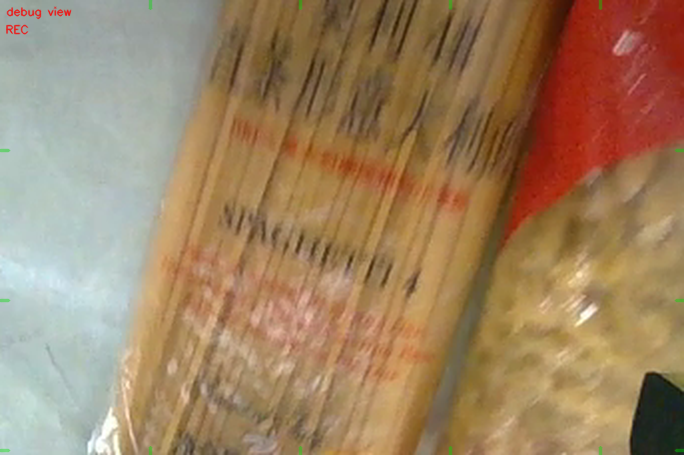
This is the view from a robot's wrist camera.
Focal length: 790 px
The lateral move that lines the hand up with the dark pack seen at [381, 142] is 2.1 cm right.
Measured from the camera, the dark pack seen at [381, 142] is 16.4 cm away.
